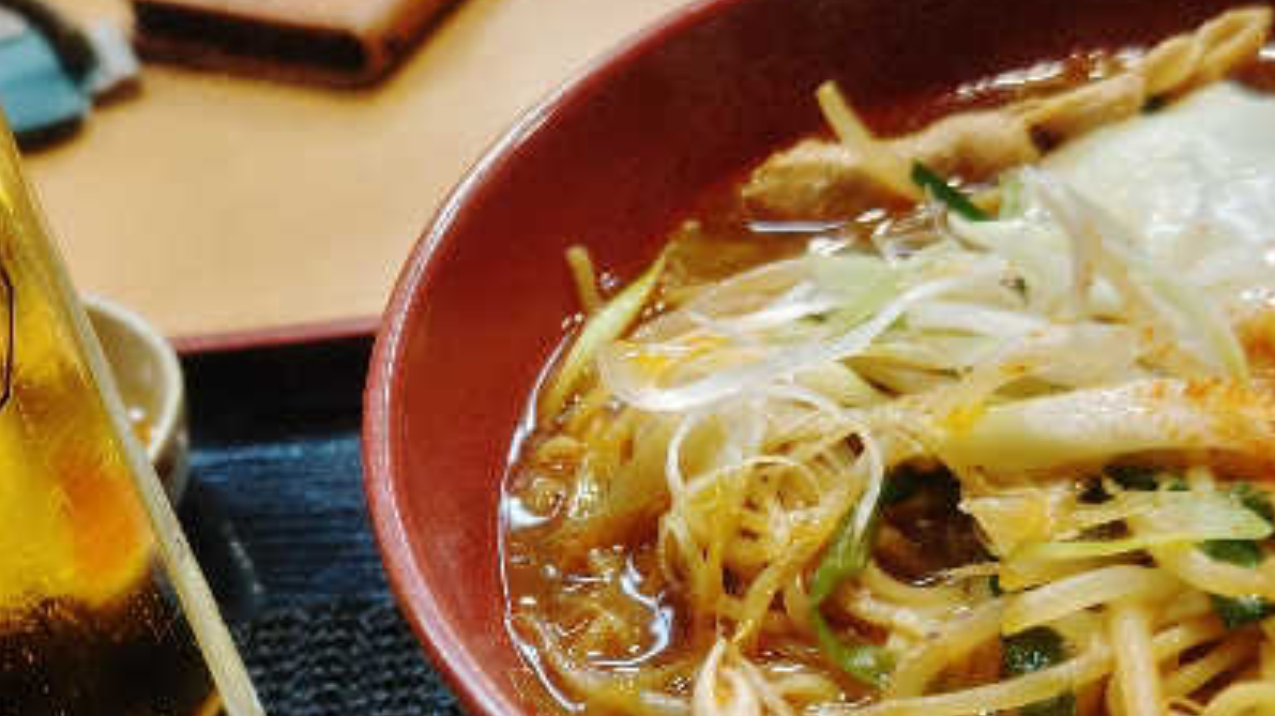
The spot at pixel (525, 537) closer than 10 inches to the lens? Answer in JSON.
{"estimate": false}

The small white dish closer than 10 inches to the lens? Answer in JSON.
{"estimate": false}

The spot at pixel (685, 91) closer than 20 inches to the lens? Answer in JSON.
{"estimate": true}

The spot at pixel (255, 200) closer than 8 inches to the lens? Answer in JSON.
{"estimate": false}

The spot at pixel (30, 505) closer than 6 inches to the lens? Answer in JSON.
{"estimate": false}

